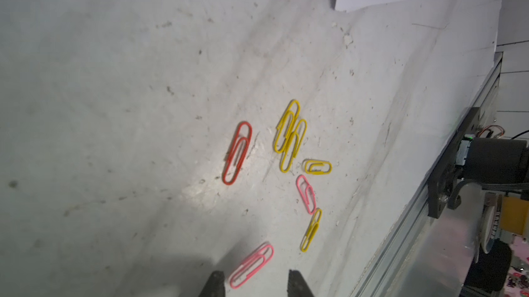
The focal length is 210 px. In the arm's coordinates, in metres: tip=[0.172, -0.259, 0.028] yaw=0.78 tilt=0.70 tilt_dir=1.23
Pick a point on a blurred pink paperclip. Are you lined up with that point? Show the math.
Blurred pink paperclip: at (251, 266)
Spot straight below the gripper: (236, 264)
Error right in the image ≈ 0.010 m
Error up in the image ≈ -0.004 m
Image right, in the arm's axes = (cos(yaw), sin(yaw)) = (cos(0.78), sin(0.78)) = (0.711, 0.703)
Image up, in the arm's axes = (-sin(yaw), cos(yaw)) = (-0.703, 0.711)
Move = error right × image right + error up × image up = 0.010 × (0.711, 0.703) + (-0.004) × (-0.703, 0.711) = (0.010, 0.004) m
Goal = tip + move = (0.172, -0.259) + (0.010, 0.004) = (0.182, -0.255) m
Distance to move = √(0.010² + 0.004²) = 0.011 m
Lined up (within 0.02 m)? 0.011 < 0.02, so yes
